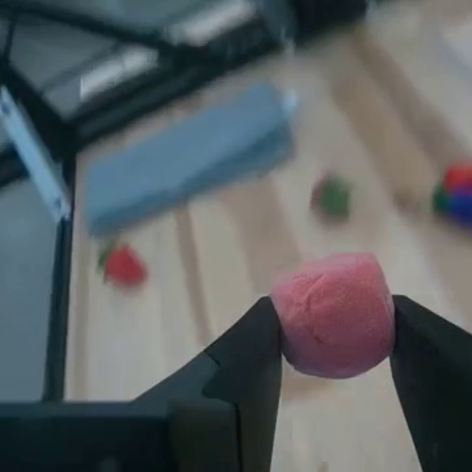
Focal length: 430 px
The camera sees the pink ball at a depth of 95mm.
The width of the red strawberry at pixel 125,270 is 38mm.
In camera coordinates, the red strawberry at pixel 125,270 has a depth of 391mm.
